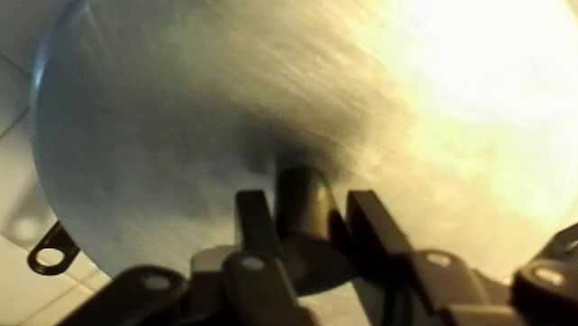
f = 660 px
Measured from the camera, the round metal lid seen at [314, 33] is 0.156 m away.
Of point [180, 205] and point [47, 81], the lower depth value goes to point [47, 81].
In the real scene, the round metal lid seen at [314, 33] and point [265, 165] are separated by 0.041 m, point to point.
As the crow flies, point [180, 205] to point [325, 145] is 0.046 m.
